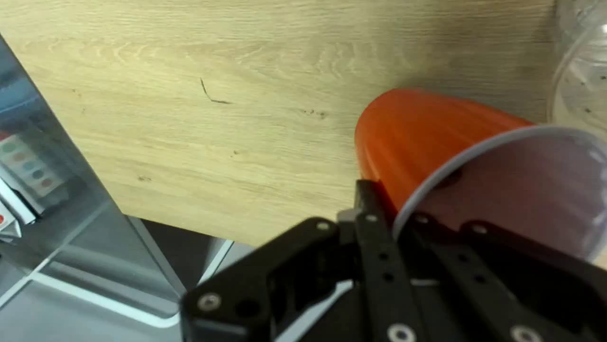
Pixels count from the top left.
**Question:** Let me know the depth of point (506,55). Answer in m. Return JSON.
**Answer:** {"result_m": 0.247}

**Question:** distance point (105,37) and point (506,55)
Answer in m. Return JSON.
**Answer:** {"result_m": 0.382}

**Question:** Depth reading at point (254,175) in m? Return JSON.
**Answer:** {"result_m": 0.433}

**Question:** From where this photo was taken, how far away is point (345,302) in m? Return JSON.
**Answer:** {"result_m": 0.089}

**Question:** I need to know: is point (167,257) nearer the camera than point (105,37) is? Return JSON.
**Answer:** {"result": false}

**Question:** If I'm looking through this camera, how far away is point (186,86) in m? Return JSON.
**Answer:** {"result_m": 0.377}

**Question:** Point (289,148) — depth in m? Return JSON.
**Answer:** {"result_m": 0.382}

